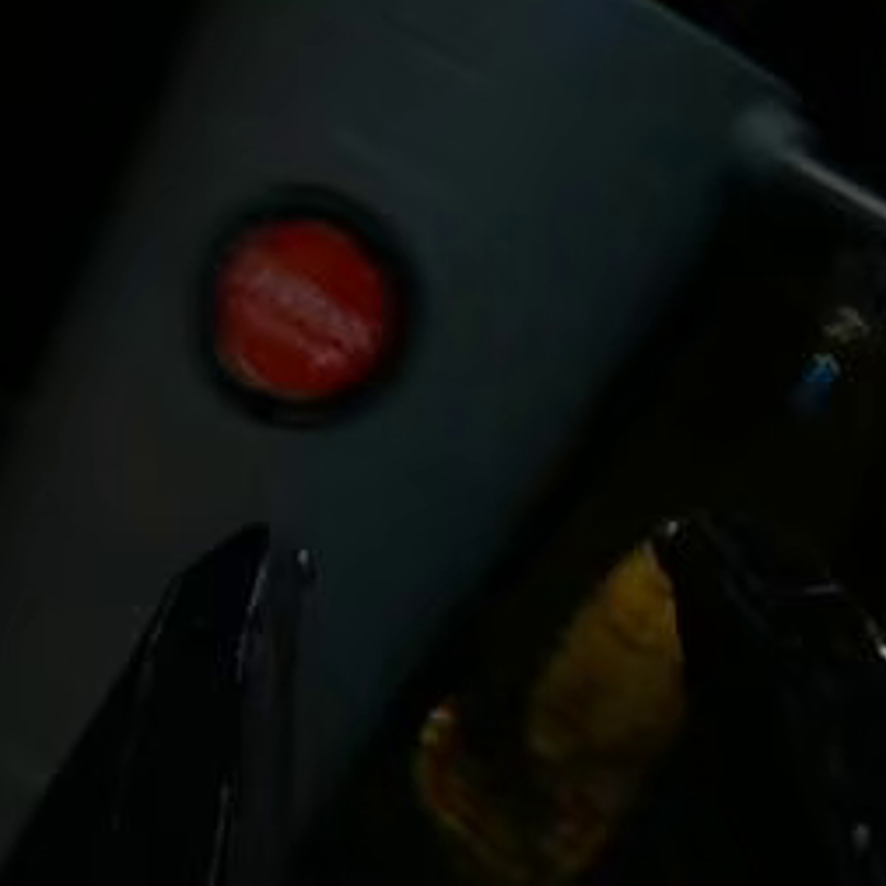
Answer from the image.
The span of the red badge from edge to edge is 34 mm.
In this image, the depth of the red badge is roughly 257 mm.
